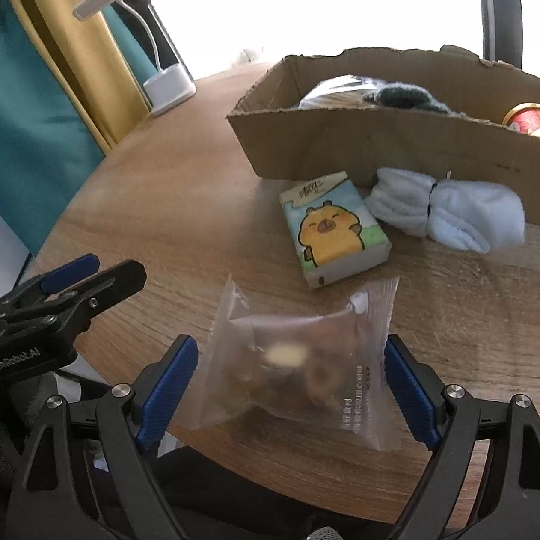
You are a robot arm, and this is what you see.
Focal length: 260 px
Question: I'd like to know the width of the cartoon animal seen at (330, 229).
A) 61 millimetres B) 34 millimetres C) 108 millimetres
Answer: B) 34 millimetres

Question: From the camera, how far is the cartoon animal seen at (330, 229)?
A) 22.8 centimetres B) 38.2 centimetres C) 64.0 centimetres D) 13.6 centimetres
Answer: D) 13.6 centimetres

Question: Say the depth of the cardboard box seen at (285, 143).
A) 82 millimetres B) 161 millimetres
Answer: B) 161 millimetres

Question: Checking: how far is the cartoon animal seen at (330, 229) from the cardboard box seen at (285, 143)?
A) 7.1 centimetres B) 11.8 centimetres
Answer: A) 7.1 centimetres

